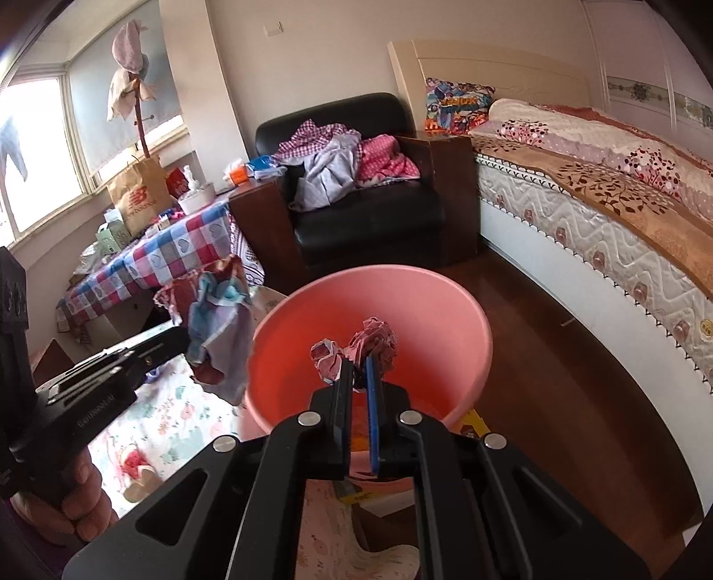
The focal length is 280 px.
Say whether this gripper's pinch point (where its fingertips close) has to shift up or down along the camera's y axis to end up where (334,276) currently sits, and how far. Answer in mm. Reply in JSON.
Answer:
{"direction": "up", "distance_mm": 56}

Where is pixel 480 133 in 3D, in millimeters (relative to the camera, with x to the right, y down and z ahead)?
(562, -733, 1010)

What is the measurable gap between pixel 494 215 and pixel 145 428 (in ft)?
3.822

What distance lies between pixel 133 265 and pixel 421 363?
3.771 ft

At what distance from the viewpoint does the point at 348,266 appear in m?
1.019

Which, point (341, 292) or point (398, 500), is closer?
point (341, 292)

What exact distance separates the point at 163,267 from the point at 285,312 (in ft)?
3.053

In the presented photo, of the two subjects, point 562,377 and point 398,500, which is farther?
point 562,377

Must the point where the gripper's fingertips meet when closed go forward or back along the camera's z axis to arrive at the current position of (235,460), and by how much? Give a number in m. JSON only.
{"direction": "back", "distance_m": 0.071}

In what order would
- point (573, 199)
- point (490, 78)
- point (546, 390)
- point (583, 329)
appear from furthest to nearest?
point (490, 78) > point (583, 329) > point (546, 390) > point (573, 199)

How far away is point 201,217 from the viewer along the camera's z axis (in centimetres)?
85.4

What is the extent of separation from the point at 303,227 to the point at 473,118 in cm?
102.3

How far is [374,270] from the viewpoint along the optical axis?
31.3 centimetres

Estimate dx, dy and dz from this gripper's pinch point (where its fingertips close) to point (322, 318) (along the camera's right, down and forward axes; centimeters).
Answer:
(-4.3, -0.7, 19.2)

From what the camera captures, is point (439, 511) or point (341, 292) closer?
point (439, 511)

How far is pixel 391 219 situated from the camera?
0.949m

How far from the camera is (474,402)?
160 millimetres

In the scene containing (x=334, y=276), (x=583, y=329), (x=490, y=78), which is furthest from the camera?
(x=490, y=78)

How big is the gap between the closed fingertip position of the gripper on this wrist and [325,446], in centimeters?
6.0

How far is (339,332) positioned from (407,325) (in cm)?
8.3

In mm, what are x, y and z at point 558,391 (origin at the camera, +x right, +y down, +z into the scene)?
(562, 272, 584)

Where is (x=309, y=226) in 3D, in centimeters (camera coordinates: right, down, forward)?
(-16.9, -23.5, 93.3)

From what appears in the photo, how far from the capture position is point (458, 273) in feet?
3.577

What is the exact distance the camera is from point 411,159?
1.045 m

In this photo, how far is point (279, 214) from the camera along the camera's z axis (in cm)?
87.9

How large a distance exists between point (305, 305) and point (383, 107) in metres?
1.345

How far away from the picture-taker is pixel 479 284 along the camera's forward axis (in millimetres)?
1007
